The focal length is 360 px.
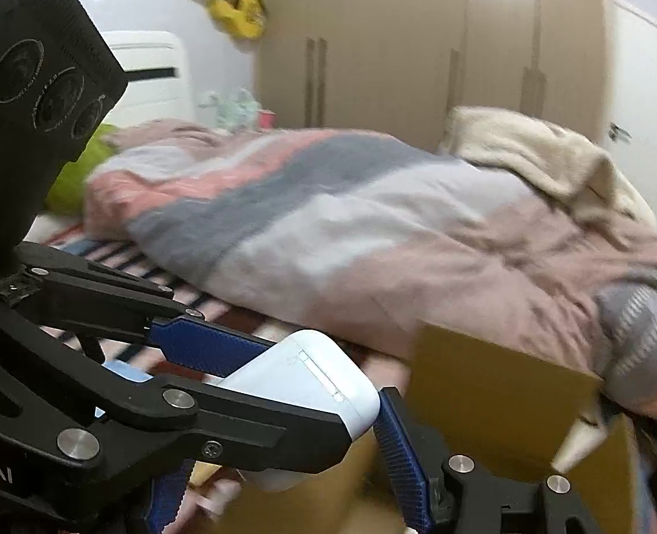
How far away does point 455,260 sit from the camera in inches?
17.65

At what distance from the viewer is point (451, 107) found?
1.748 m

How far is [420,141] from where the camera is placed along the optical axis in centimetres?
191.4

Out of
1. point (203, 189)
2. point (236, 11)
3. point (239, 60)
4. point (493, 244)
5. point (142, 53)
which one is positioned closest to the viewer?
point (493, 244)

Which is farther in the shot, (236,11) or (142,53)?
(236,11)

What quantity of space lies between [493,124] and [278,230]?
0.536 m

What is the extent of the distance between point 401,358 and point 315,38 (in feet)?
6.800

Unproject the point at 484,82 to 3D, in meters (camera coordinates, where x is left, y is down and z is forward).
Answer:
(-0.866, -1.007, 1.606)

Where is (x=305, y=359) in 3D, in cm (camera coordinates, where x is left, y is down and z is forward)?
(0.7, 2.9, 10.9)

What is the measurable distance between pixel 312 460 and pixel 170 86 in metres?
1.706

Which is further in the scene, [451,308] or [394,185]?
[394,185]

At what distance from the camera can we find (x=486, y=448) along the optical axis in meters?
0.196

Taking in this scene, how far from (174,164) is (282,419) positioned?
2.659 ft

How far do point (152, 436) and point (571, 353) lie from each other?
436 mm

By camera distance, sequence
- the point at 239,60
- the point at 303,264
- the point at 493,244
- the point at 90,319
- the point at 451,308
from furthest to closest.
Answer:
the point at 239,60
the point at 493,244
the point at 303,264
the point at 451,308
the point at 90,319

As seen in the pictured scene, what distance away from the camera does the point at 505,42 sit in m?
1.440

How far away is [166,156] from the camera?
750 mm

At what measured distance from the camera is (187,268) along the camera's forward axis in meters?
0.522

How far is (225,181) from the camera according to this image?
67.7 cm

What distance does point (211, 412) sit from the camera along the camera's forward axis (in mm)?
70

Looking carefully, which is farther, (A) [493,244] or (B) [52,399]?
(A) [493,244]

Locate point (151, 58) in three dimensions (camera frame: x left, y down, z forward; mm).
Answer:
(729, -937, 1213)

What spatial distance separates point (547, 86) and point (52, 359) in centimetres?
213.0
